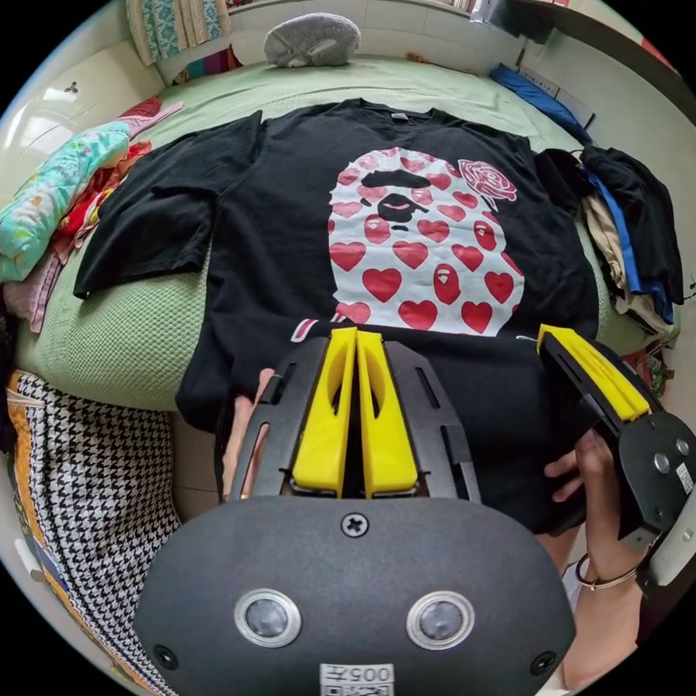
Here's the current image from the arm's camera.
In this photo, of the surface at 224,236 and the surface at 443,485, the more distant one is the surface at 224,236.
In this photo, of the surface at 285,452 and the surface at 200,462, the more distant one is the surface at 200,462.
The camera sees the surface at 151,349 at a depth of 250 mm.
